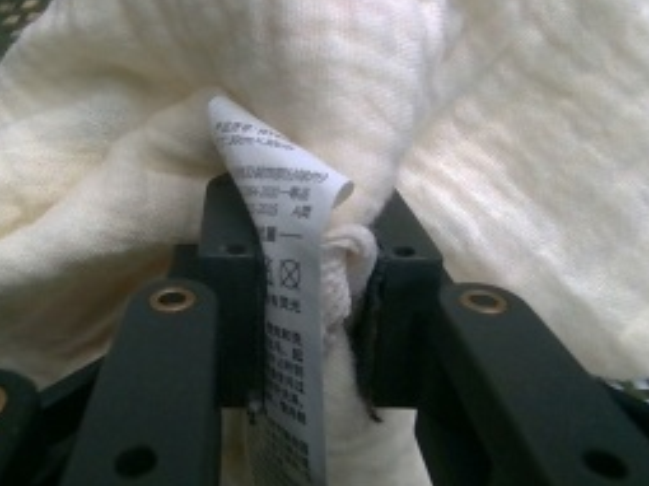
- proximity winner the spot at pixel <405, 408> vs the spot at pixel <645, 243>: spot at pixel <405, 408>
- direct distance the spot at pixel <184, 85>–the spot at pixel <405, 408> (mm): 69
- less depth (the spot at pixel <166, 314> vs the spot at pixel <169, 100>): spot at pixel <166, 314>
- depth reading for the spot at pixel <184, 85> (mm): 101
- depth of the spot at pixel <367, 72> (mm): 92
- the spot at pixel <385, 24> depth (mm): 93
- the spot at pixel <166, 314> to the spot at pixel <169, 100> dist (mm): 51
